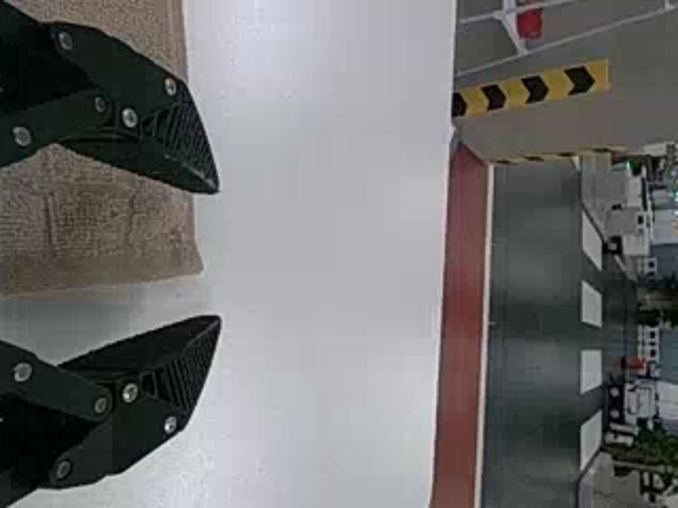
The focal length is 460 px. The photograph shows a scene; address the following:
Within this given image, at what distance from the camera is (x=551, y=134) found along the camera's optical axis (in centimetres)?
231.2

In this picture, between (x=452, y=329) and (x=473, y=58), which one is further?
(x=452, y=329)

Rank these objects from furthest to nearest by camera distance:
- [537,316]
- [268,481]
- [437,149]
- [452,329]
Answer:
[537,316], [452,329], [437,149], [268,481]

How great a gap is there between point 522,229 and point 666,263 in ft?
36.874

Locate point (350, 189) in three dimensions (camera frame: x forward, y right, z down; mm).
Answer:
(321, 9, -45)

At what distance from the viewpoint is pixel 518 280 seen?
349.1 cm

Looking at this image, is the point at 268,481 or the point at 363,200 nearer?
the point at 268,481

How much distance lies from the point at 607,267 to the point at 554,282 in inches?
173.03

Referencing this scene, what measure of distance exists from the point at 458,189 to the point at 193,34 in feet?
8.140

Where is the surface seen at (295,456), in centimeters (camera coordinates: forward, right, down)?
(27.1, -2.5, 11.8)

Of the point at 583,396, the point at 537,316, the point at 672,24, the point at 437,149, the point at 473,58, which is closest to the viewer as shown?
the point at 437,149

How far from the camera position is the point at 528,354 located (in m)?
3.652

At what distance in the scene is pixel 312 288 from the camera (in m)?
0.287

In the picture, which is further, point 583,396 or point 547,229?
point 583,396

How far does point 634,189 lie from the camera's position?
273.61 inches

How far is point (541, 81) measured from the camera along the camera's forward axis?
193.7cm

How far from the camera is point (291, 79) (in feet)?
0.905

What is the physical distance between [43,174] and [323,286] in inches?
6.32

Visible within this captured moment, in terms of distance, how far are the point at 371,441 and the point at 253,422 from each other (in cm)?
12.1

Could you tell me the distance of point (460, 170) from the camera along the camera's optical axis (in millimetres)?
2619

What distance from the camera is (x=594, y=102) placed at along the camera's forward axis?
1.952m

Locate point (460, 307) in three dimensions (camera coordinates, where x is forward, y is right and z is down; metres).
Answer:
(2.584, 0.699, 0.310)

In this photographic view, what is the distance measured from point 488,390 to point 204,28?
9.993 ft
